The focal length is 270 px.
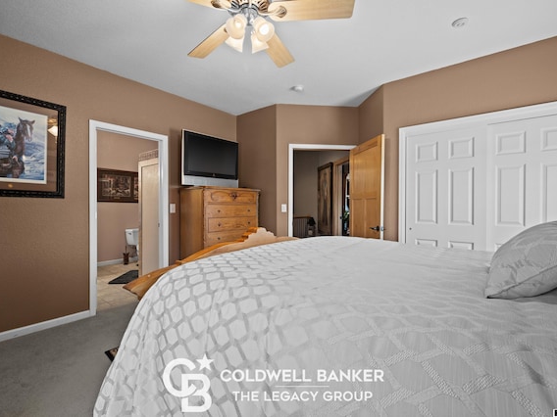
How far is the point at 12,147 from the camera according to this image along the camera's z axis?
7.75ft

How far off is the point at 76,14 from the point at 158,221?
2.38 m

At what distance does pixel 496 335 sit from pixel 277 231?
11.3 feet

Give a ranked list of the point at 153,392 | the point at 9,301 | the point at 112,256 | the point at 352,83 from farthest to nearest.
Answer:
the point at 112,256 → the point at 352,83 → the point at 9,301 → the point at 153,392

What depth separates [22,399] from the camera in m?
1.59

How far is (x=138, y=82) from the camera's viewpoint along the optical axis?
10.5ft

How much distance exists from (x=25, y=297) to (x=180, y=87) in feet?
8.88

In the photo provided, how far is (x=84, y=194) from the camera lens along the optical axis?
281cm

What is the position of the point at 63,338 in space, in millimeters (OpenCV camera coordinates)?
(-1894, 1143, 2361)

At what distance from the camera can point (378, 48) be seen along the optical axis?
8.31ft

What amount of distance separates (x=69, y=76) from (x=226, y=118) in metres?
2.04

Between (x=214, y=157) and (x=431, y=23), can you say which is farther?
(x=214, y=157)

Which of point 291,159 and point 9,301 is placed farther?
point 291,159

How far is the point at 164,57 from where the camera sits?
2.66 metres

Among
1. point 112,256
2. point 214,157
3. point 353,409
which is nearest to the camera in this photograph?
point 353,409

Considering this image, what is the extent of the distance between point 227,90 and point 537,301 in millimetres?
3468

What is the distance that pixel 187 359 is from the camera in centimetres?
83

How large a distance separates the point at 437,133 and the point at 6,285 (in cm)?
439

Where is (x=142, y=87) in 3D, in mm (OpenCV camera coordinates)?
(-1640, -1460, 3260)

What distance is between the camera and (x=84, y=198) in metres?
2.81

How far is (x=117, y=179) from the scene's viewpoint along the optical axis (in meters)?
5.42

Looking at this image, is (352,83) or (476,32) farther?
(352,83)

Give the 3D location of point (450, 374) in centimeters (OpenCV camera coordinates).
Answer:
(34, 33, 55)
